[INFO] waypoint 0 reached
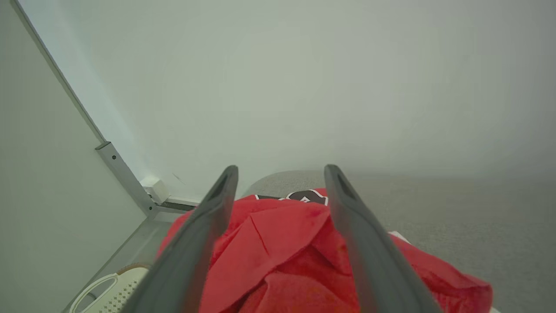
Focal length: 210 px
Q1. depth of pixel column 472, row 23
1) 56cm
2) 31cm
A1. 2)

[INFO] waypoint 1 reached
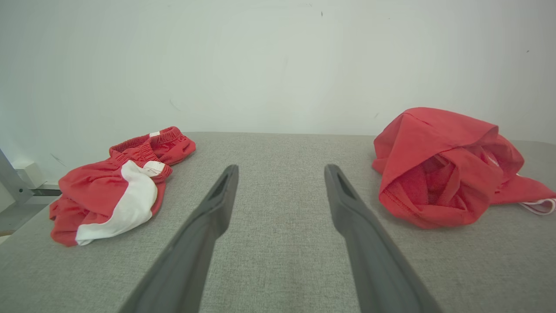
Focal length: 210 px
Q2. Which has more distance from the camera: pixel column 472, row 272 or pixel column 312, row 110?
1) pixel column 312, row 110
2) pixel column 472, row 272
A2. 1)

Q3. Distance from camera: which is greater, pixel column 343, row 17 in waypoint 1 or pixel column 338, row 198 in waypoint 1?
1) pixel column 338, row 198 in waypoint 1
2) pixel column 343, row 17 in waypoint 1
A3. 2)

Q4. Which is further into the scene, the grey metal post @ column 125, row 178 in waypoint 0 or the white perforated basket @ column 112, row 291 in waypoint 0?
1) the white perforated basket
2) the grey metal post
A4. 2)

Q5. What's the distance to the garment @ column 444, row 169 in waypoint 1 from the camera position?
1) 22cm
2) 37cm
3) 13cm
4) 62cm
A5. 1)

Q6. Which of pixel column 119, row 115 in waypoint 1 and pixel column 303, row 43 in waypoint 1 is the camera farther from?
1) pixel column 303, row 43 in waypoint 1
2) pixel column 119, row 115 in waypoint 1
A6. 2)

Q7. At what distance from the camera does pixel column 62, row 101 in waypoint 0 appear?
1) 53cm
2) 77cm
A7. 1)

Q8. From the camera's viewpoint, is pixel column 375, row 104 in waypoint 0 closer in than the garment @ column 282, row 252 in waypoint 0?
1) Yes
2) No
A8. 2)

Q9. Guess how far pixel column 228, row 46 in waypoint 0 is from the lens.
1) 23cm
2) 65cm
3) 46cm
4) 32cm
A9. 3)

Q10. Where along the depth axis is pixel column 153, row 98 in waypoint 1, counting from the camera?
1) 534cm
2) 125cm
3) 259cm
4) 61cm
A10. 4)

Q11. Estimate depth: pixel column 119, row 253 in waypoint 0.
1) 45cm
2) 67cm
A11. 2)

